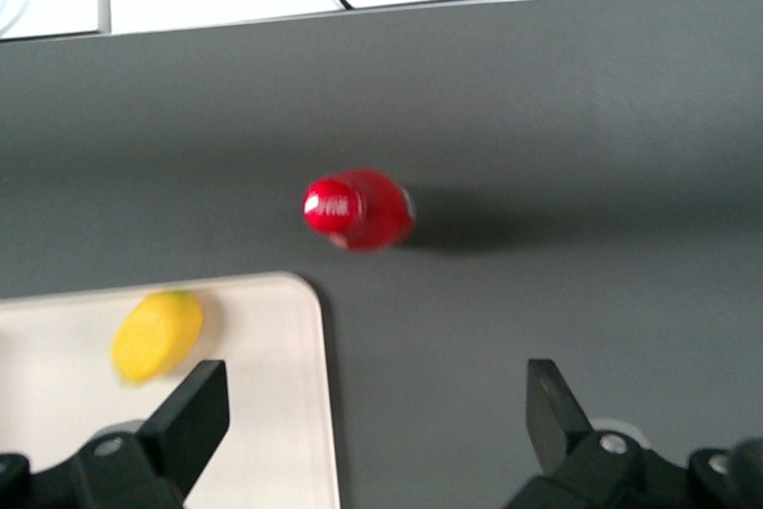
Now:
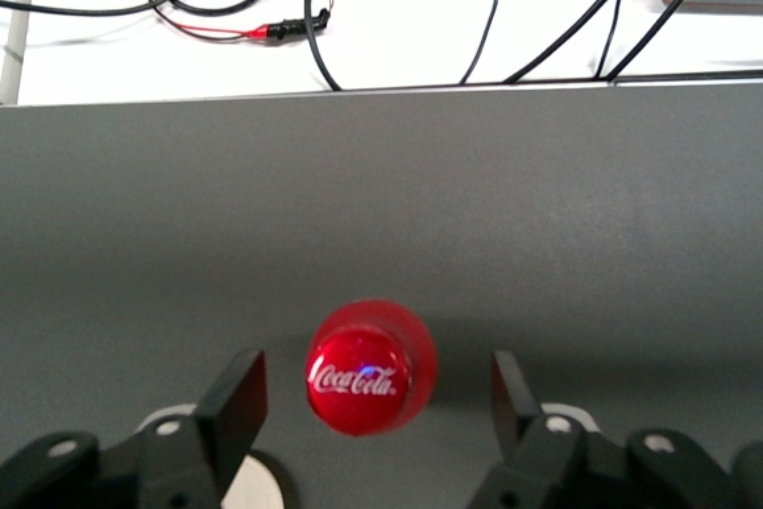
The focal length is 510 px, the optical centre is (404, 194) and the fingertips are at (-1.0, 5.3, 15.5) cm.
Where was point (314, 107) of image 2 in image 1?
[331, 25]
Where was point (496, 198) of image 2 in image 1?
[475, 94]
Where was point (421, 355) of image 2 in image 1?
[383, 200]
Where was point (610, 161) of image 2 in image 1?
[572, 62]
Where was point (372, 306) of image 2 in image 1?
[357, 172]
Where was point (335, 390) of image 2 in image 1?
[316, 214]
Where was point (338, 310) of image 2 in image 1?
[334, 174]
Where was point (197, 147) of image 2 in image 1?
[244, 61]
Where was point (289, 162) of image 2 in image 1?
[314, 71]
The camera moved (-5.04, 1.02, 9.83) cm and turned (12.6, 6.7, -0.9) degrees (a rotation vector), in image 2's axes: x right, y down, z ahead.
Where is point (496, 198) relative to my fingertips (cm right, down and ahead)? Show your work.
Match in image 1: (475, 94)
Lens distortion: small
Corrected for the turn = (475, 94) rotated by (-12.6, -6.7, 0.9) degrees = (415, 209)
Shift in x = 415 - 496 = -81 px
Pixels from centre = 415 - 404 = 11 px
Depth = (focal length * move right - pixels from centre * move ahead) / shift = (510 * (-5.04) - 11 * 9.83) / (-81) = (-2570.4 - 108.13) / (-81) = -2678.53 / (-81) = 33.1 cm
Right of the camera = (x - centre x) * depth / focal length = (496 - 404) * 33.1 / 510 = 6.0 cm
Down from the camera = (y - centre y) * depth / focal length = (198 - 194) * 33.1 / 510 = 0.3 cm
From the fingertips = (right, down, depth) - fingertips = (6.0, 0.3, 33.1) - (-1.0, 5.3, 15.5) = (7.0, -5.0, 17.6) cm
Would closing now pinch that exact spot? no
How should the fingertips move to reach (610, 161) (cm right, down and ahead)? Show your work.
Match in image 1: (572, 62)
Lens distortion: small
Corrected for the turn = (572, 62) rotated by (-12.6, -6.7, 0.9) degrees = (505, 181)
Shift in x = 505 - 610 = -105 px
Pixels from centre = 505 - 404 = 101 px
Depth = (focal length * move right - pixels from centre * move ahead) / shift = (510 * (-5.04) - 101 * 9.83) / (-105) = (-2570.4 - 992.83) / (-105) = -3563.23 / (-105) = 33.9 cm
Right of the camera = (x - centre x) * depth / focal length = (610 - 404) * 33.9 / 510 = 13.7 cm
Down from the camera = (y - centre y) * depth / focal length = (161 - 194) * 33.9 / 510 = -2.2 cm
From the fingertips = (right, down, depth) - fingertips = (13.7, -2.2, 33.9) - (-1.0, 5.3, 15.5) = (14.7, -7.5, 18.4) cm
Would closing now pinch that exact spot? no
